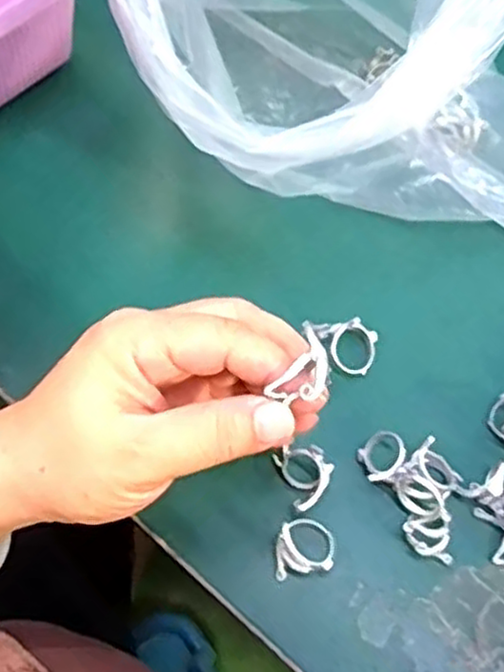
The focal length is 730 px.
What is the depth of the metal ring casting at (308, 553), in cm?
32.3
